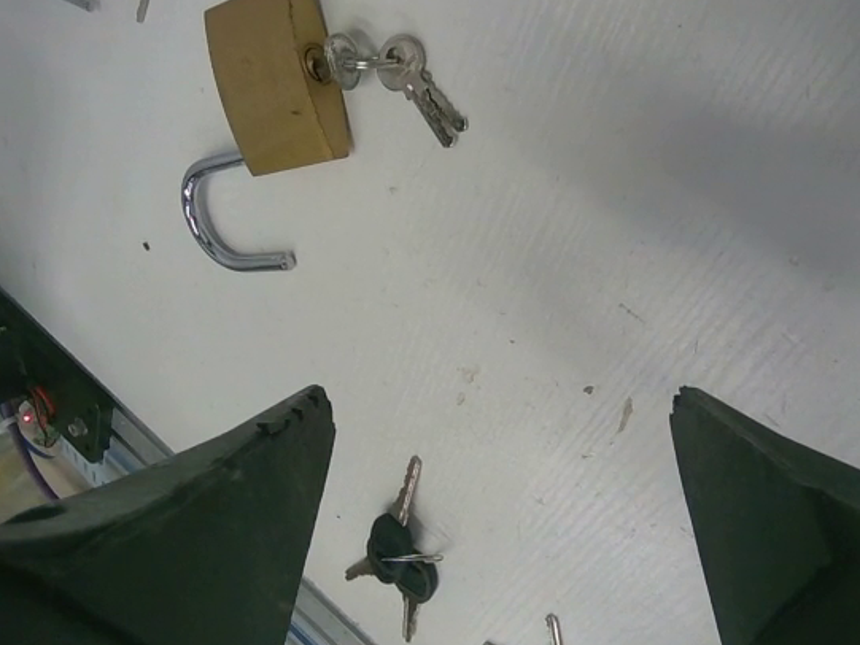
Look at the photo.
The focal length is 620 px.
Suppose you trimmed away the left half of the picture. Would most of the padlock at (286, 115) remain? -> No.
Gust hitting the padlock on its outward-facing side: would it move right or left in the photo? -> Right.
